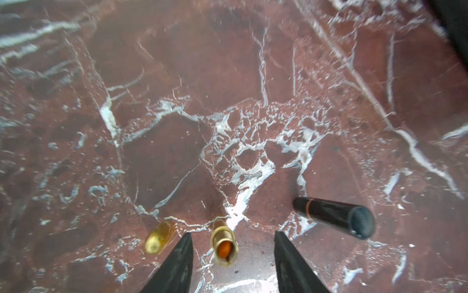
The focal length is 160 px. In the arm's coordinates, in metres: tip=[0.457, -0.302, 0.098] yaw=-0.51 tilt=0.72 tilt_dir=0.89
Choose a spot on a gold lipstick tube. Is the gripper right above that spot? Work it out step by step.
Gold lipstick tube: pixel (224, 247)
Where the gripper would land: (222, 216)
Gap right in the image ≈ -0.003 m
Gap up in the image ≈ -0.012 m
Image right, in the arm's axes = (cos(yaw), sin(yaw)) = (cos(-0.51), sin(-0.51)) = (0.873, -0.488)
Image up, in the arm's axes = (-sin(yaw), cos(yaw)) = (0.488, 0.873)
Move = gap right · image right + gap up · image up = -0.003 · (0.873, -0.488) + (-0.012) · (0.488, 0.873) = (-0.008, -0.009) m
Goal = tip + move = (0.457, -0.302) + (-0.008, -0.009) = (0.449, -0.311) m
Distance to move = √((-0.008)² + (-0.009)²) = 0.012 m
Lined up (within 0.02 m)? 0.012 < 0.02, so yes
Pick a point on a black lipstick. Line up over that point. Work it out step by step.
Black lipstick: pixel (334, 218)
Where the gripper would land: (222, 216)
Gap right in the image ≈ 0.077 m
Gap up in the image ≈ 0.006 m
Image right, in the arm's axes = (cos(yaw), sin(yaw)) = (cos(-0.51), sin(-0.51)) = (0.873, -0.488)
Image up, in the arm's axes = (-sin(yaw), cos(yaw)) = (0.488, 0.873)
Move = gap right · image right + gap up · image up = 0.077 · (0.873, -0.488) + 0.006 · (0.488, 0.873) = (0.070, -0.032) m
Goal = tip + move = (0.457, -0.302) + (0.070, -0.032) = (0.527, -0.334) m
Distance to move = √(0.070² + (-0.032)²) = 0.077 m
Lined up to begin with (within 0.02 m)? 0.077 ≥ 0.02, so no
